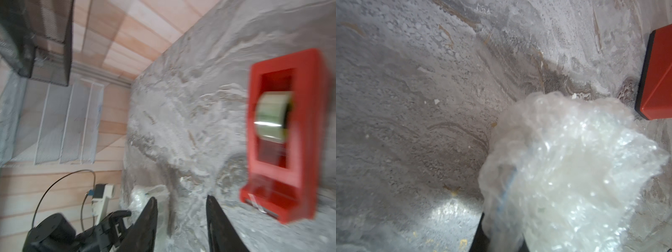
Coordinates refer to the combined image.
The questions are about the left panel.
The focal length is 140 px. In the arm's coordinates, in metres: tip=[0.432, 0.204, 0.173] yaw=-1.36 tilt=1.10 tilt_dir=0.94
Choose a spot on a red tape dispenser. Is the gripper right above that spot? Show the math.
Red tape dispenser: at (306, 65)
Going straight down, the gripper lands at: (256, 190)
Offset right in the picture ≈ 0.062 m
Offset up in the picture ≈ 0.104 m
Picture right, in the arm's axes = (cos(yaw), sin(yaw)) = (cos(-1.36), sin(-1.36)) = (0.209, -0.978)
Picture up, in the arm's axes = (-sin(yaw), cos(yaw)) = (0.978, 0.209)
Move = offset right · picture right + offset up · picture up = 0.062 · (0.209, -0.978) + 0.104 · (0.978, 0.209) = (0.115, -0.039) m
Target = tip + move = (0.432, 0.204) + (0.115, -0.039) = (0.547, 0.165) m
Length of the move = √(0.115² + (-0.039)²) = 0.121 m
Lined up (within 0.02 m)? 0.121 ≥ 0.02, so no
